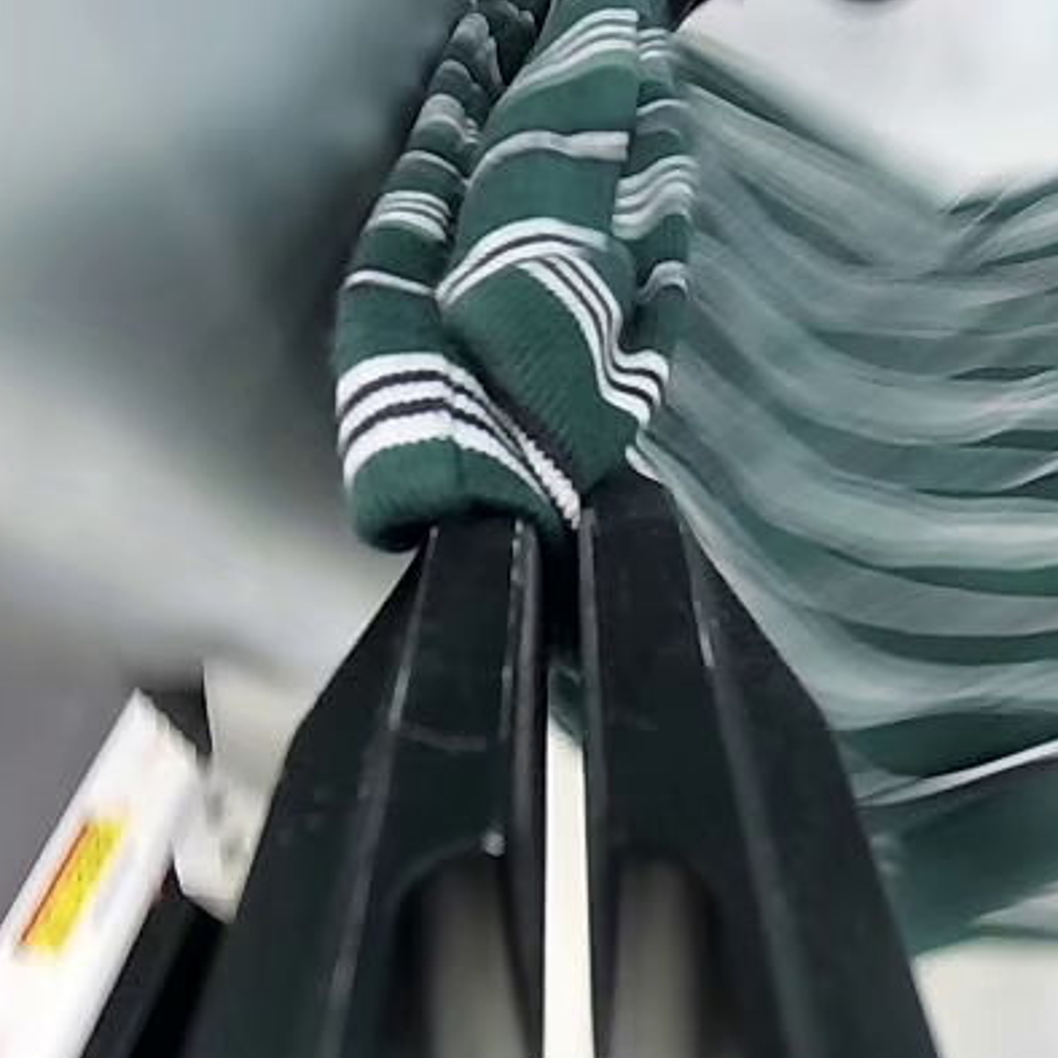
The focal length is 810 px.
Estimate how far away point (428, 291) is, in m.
0.097
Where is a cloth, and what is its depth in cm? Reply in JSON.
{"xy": [514, 288], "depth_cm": 8.8}
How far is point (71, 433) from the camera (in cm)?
14.2
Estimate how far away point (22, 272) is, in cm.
12.7
